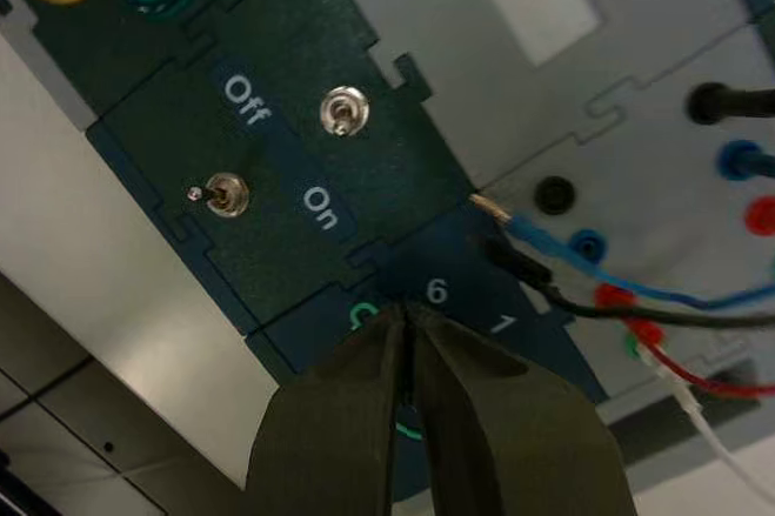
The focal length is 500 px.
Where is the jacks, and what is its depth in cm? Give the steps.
Pixel: (553, 195)
Edges: (539, 210), (568, 181)
Span in the image = sqrt((568 - 539)**2 + (210 - 181)**2) = 41 px
True span ~ 1.4 cm
Distance from the camera = focal length * true span / span in the image = 500 * 1.4 / 41 = 17.1 cm
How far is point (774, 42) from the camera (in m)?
0.157
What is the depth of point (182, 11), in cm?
17.1
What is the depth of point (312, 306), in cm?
19.6
